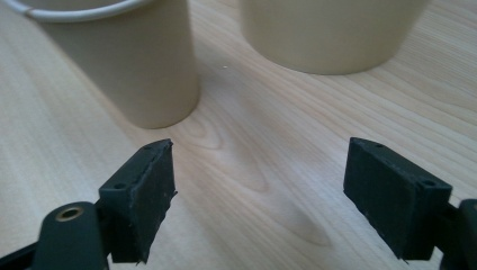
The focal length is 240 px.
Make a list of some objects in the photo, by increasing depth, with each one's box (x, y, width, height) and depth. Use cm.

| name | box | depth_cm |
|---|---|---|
| beige paper cup | [4, 0, 195, 128] | 10.2 |
| beige paper cup | [240, 0, 189, 74] | 15.1 |

